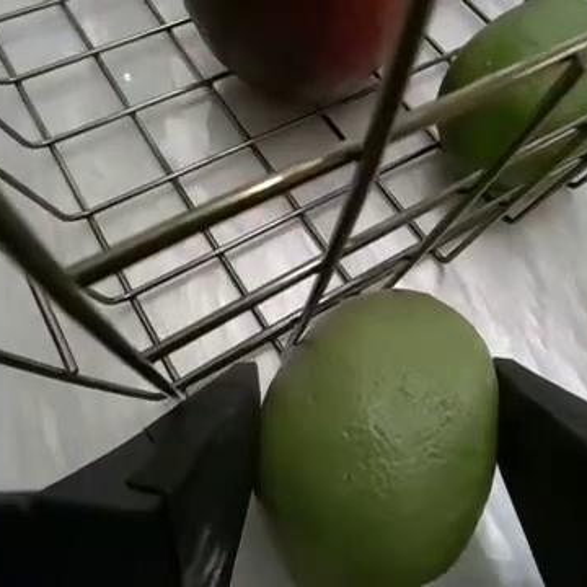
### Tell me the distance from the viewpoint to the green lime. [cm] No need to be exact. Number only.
8

